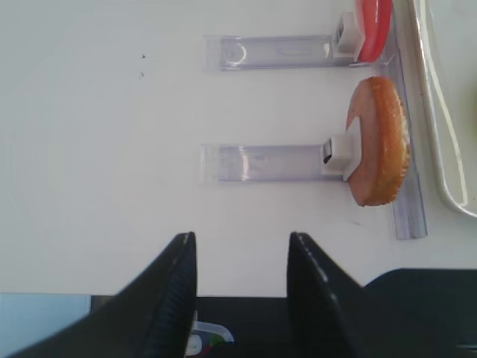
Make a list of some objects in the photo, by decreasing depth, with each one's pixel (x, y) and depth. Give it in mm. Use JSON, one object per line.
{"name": "white tray", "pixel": [446, 29], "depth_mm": 355}
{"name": "clear plastic rail", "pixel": [220, 163], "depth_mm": 330}
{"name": "red plastic object", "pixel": [376, 14], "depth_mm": 285}
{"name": "brown round patty", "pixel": [377, 104], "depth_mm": 238}

